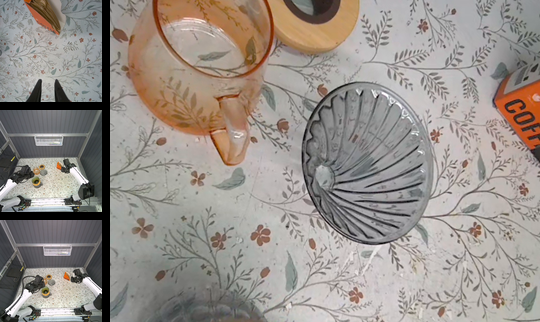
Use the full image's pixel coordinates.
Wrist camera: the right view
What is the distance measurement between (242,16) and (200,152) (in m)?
0.110

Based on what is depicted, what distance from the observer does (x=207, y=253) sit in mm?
290

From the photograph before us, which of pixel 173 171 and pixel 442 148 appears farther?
pixel 442 148

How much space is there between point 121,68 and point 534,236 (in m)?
0.465

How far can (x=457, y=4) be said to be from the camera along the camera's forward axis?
0.466m

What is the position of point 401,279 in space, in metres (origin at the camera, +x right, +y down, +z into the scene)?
(0.073, 0.110, 0.368)

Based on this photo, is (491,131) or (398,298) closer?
(398,298)

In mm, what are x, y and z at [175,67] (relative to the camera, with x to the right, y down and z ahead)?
(-91, -52, 225)

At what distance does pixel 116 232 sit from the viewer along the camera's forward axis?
26.4 cm

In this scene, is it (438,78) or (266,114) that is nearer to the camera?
(266,114)

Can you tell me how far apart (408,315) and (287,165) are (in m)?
0.182

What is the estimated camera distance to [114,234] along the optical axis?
10.35 inches

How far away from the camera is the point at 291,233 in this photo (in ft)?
1.068

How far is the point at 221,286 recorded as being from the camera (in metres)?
0.290

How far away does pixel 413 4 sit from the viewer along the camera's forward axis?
43.4 cm

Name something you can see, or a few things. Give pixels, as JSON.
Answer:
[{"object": "grey dripper", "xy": [367, 164]}, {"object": "orange glass pitcher", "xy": [200, 56]}]

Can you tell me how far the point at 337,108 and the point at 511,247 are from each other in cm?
28.8

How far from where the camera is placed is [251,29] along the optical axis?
0.321 meters
